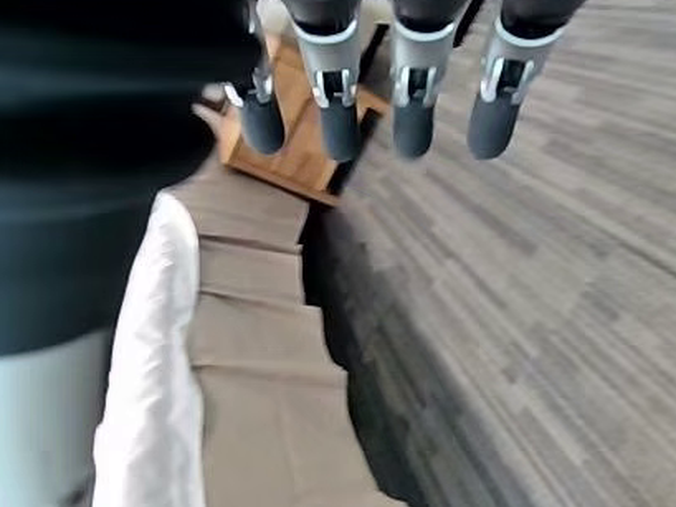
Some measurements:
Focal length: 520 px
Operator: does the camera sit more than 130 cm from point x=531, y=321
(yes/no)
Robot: no
